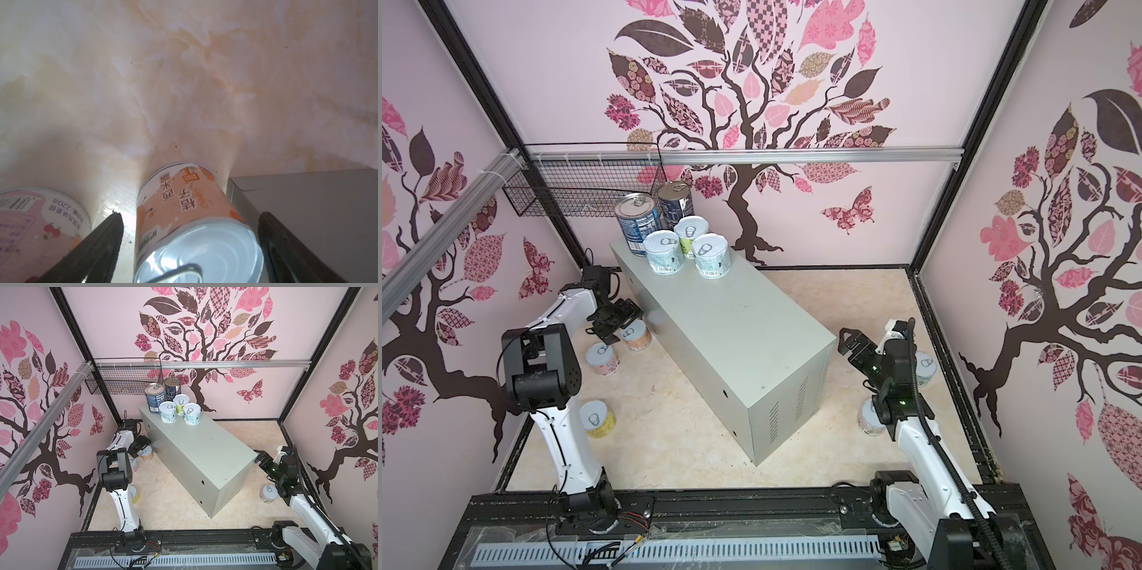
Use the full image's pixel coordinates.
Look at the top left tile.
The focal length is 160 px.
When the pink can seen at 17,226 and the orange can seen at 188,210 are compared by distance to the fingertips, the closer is the orange can.
